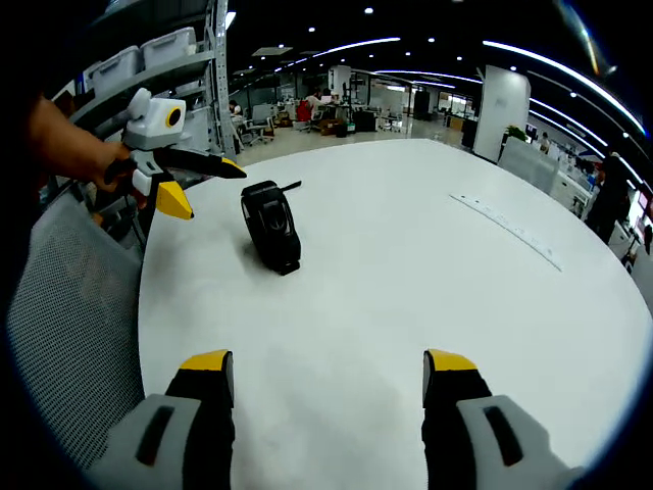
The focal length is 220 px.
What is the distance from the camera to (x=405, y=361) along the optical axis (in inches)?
6.23

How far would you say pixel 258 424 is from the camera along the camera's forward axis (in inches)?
4.67

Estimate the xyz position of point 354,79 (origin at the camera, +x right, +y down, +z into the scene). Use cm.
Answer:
(67.4, -483.6, 454.7)

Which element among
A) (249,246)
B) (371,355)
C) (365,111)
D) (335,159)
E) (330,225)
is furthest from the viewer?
(365,111)

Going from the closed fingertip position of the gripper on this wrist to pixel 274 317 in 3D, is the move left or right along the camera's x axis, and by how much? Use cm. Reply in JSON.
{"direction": "left", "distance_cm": 5.7}

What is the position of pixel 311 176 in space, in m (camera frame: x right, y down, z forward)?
(-0.042, -0.173, 0.466)

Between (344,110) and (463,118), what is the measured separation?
329.3 centimetres

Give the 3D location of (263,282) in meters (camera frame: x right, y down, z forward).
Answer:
(-0.074, 0.033, 0.231)

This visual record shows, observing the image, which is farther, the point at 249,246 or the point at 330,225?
the point at 330,225

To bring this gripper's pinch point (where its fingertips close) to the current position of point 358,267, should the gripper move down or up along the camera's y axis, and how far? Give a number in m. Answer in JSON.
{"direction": "up", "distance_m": 0.044}

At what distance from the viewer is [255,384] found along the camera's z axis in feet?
0.476

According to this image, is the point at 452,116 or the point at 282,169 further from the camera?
the point at 452,116

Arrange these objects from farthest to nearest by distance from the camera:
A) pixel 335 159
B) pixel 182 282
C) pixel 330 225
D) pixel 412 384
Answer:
pixel 335 159 → pixel 330 225 → pixel 182 282 → pixel 412 384

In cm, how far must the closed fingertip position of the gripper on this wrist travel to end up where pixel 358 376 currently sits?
5.0

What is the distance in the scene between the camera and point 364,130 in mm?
4502

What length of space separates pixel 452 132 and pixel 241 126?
5296mm

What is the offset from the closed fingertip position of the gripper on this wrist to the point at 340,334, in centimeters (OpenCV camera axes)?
(0.5, 1.1, 5.7)

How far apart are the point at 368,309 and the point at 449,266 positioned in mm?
125

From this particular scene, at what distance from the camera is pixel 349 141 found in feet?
12.546

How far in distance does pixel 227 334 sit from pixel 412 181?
46.1cm

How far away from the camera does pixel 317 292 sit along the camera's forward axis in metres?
0.220

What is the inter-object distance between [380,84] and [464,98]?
243.3 cm

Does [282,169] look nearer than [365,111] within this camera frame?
Yes

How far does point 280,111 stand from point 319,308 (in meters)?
6.097

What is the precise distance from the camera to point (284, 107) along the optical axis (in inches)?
187.57

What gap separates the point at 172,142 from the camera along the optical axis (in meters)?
0.204

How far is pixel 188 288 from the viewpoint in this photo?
0.222 meters
